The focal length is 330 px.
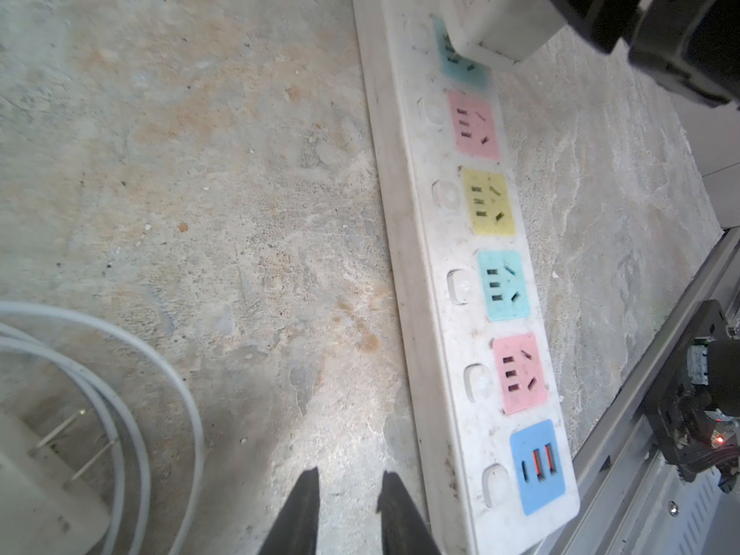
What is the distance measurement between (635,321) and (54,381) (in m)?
0.399

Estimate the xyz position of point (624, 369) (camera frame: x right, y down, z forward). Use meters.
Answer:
(0.211, 0.072, 0.284)

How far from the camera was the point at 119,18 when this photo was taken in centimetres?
13.7

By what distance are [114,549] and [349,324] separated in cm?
11.4

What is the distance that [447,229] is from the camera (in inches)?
6.52

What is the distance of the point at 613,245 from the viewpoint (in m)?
0.315

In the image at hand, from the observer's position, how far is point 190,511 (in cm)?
10.9

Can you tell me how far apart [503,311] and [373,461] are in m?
0.095

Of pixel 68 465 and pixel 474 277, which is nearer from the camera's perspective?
pixel 68 465

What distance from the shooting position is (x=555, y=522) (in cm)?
16.4

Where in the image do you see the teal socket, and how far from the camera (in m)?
[467, 68], 0.204 m

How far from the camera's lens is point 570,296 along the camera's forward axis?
0.867 feet

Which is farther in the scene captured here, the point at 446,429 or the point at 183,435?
the point at 446,429

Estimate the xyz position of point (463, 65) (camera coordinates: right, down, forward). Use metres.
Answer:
(0.053, -0.114, 0.201)

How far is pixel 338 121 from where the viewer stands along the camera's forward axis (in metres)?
0.184

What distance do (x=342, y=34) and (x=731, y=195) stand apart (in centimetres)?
61.2

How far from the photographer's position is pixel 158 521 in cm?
10.7

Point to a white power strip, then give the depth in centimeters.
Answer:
(437, 299), 15.3 centimeters

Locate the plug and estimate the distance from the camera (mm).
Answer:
(498, 27), 170 mm

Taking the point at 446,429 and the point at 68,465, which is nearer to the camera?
the point at 68,465
